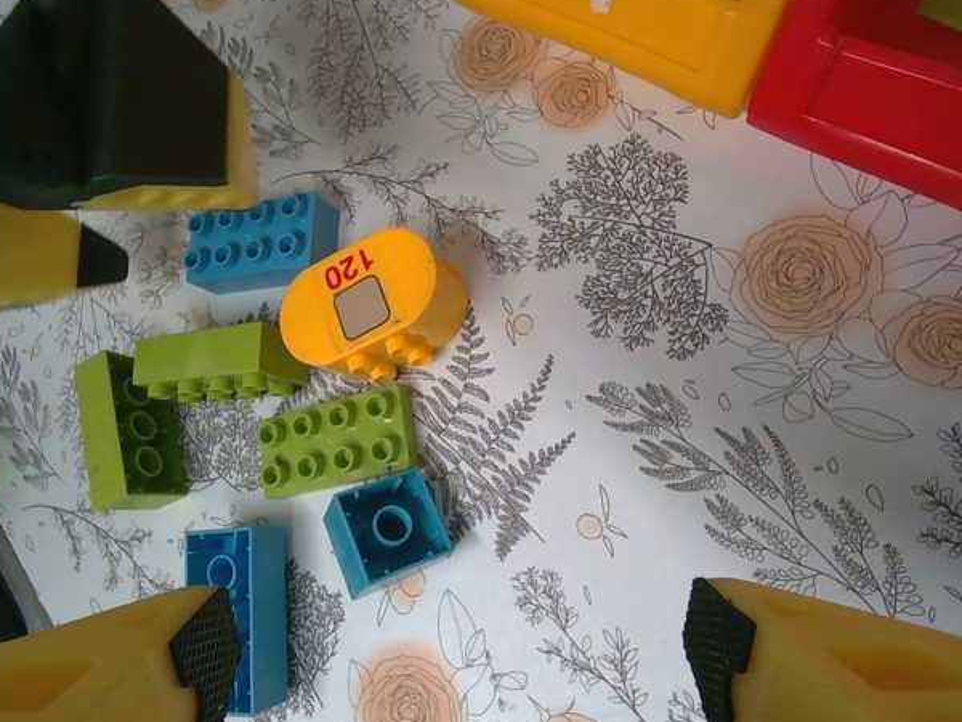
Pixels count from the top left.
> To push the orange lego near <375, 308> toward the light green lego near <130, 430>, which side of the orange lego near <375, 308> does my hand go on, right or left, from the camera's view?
right
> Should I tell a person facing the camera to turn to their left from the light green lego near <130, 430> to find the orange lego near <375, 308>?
yes
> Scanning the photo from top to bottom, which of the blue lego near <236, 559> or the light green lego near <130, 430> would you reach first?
the light green lego
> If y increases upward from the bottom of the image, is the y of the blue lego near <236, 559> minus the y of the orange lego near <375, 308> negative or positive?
negative
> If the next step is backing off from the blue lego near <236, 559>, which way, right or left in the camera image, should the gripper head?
right
